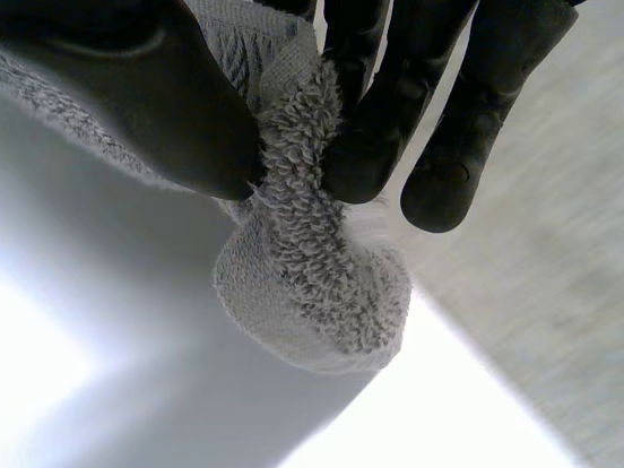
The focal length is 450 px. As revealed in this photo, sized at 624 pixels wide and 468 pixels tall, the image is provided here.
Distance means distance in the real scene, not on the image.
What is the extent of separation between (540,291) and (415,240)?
6.29 inches

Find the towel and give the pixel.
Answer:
(309,270)

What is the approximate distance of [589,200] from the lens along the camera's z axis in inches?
19.69

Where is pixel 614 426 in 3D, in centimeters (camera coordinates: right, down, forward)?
(34.5, 22.0, 51.9)

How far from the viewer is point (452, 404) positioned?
454 mm

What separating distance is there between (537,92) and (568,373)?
33.0cm

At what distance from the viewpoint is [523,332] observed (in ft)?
1.810

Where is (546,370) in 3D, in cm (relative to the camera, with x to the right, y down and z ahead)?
(28.2, 16.4, 54.5)

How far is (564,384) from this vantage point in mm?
537

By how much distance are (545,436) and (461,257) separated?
23.2 centimetres

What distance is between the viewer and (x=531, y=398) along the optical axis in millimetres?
557

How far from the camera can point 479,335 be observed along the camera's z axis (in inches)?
22.73

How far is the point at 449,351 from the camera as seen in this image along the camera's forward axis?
53.1 cm

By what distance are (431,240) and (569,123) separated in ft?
0.670

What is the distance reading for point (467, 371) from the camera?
52.5 cm
